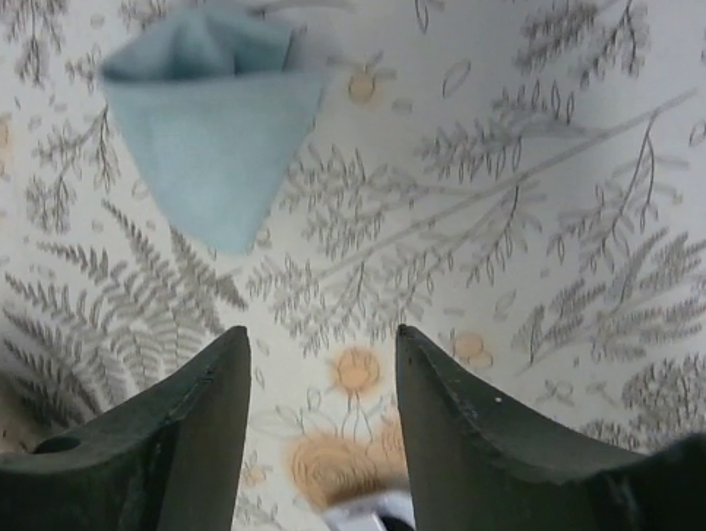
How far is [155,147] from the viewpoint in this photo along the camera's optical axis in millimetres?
178

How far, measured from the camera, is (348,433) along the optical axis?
0.237 m

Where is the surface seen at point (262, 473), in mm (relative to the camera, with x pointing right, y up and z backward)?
(-42, -95, -258)

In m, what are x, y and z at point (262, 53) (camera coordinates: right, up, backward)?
(-0.029, 0.068, -0.182)

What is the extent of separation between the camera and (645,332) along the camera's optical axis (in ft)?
0.629

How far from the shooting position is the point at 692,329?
0.188 meters

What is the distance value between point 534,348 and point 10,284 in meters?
0.227

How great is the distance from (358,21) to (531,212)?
3.18 inches

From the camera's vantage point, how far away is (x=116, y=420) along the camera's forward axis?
0.084 meters

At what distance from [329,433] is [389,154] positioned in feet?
0.394

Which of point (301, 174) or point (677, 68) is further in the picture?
point (301, 174)

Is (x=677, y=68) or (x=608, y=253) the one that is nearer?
(x=677, y=68)

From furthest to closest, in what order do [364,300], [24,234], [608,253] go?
[24,234], [364,300], [608,253]

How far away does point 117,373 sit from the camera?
25.8 cm

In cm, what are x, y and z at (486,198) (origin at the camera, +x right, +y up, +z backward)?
(4.3, 2.2, -18.8)

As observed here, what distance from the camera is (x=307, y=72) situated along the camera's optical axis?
0.580ft

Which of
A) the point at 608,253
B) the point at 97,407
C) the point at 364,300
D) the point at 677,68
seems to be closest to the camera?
the point at 677,68

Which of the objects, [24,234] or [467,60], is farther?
[24,234]

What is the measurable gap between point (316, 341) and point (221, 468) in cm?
11.6

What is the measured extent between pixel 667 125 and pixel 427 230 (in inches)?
3.01

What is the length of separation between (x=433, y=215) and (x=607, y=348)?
74mm

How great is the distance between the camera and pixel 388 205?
0.196 meters

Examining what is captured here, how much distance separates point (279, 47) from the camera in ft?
0.592
